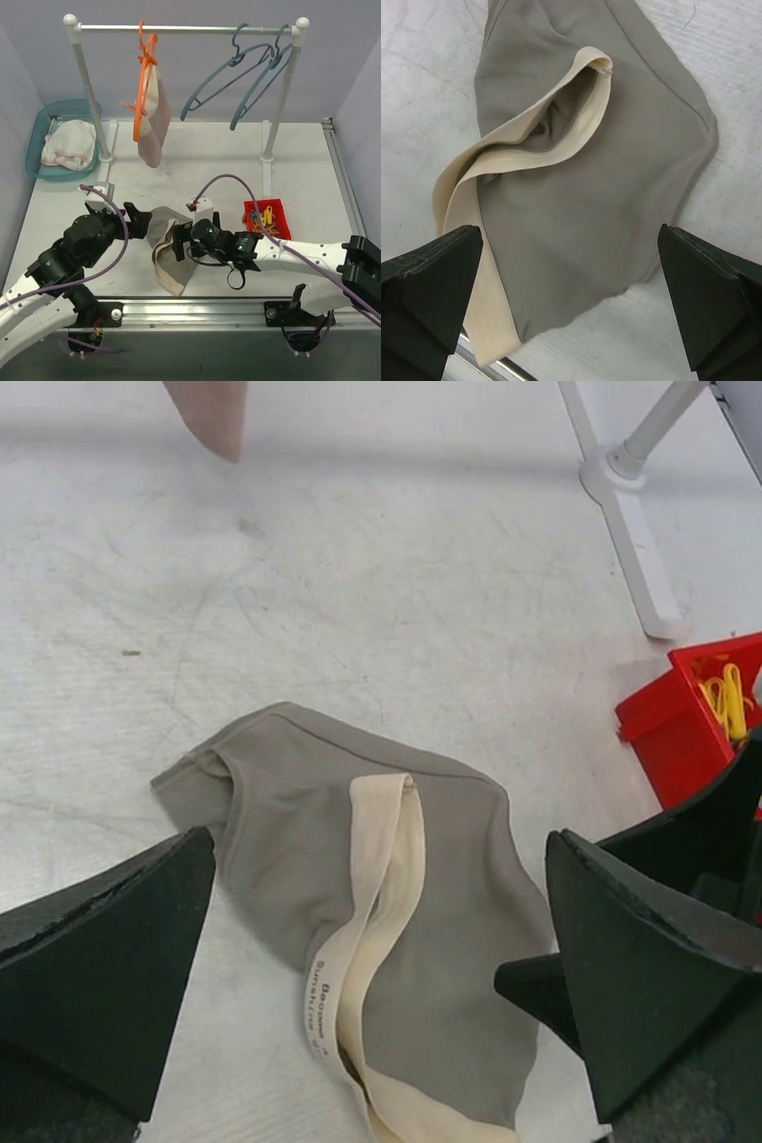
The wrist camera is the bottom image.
* **the spot at (x=651, y=810) depth from viewpoint (centimeters):** 47.0
* **depth at the table at (x=375, y=587) (centimeters):** 45.6
* **deeper object, the taupe underwear at (x=446, y=858) vs the dusty pink briefs at (x=208, y=415):** taupe underwear
* **viewer distance to the taupe briefs at (x=287, y=842) (centimeters):** 34.4
* **camera range to the spot at (x=477, y=944) (centimeters):** 37.2
* **nearer to lens (the spot at (x=337, y=748) / the spot at (x=634, y=964)):** spot at (x=634, y=964)
* **the spot at (x=109, y=608) camera range (centimeters):** 38.1
* **range to the spot at (x=712, y=738) (centimeters):** 41.1
